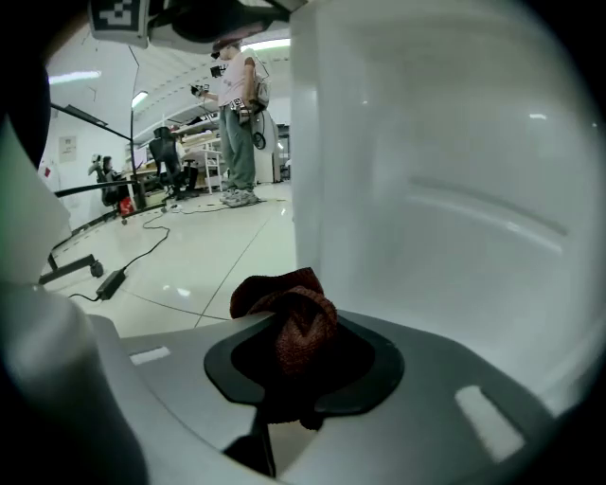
Q: From the camera's point of view, is the bunched dark red-brown cloth located at (290, 318) more than 220 millimetres away? (yes/no)
A: no
Q: In three-dimensional space, how far apart are the bunched dark red-brown cloth located at (290, 318) and the spot at (226, 201)?
A: 1270 millimetres
Q: Is it the spot at (205, 300) or the spot at (250, 272) that's closer to the camera?
A: the spot at (205, 300)
Q: Which is closer: the spot at (207, 300), the spot at (243, 197)?
A: the spot at (207, 300)
Q: Depth estimate for the spot at (185, 162), please.
A: 1790 millimetres
